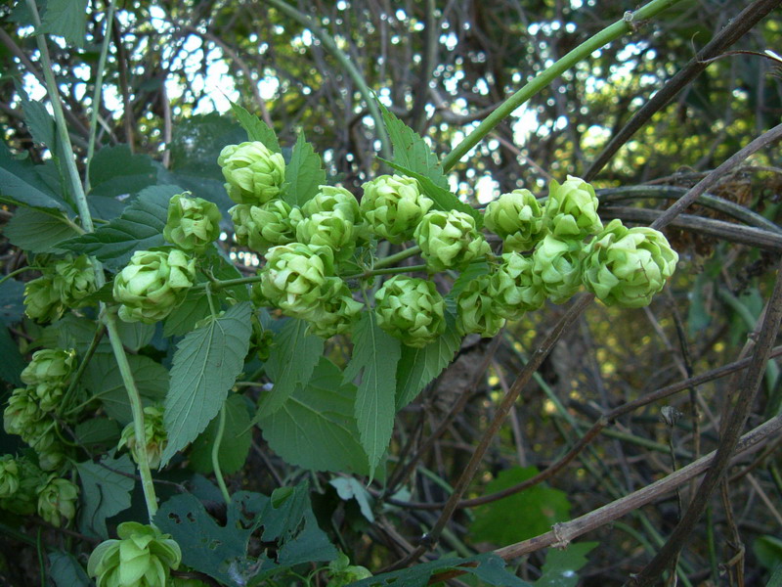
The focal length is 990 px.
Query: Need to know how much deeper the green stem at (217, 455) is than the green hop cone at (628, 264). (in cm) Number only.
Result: 12
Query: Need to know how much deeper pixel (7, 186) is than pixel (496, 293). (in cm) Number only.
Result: 7
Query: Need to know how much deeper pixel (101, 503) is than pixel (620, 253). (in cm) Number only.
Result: 10
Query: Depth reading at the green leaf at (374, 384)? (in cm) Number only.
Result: 31
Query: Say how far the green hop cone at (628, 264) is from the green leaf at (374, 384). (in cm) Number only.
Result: 9
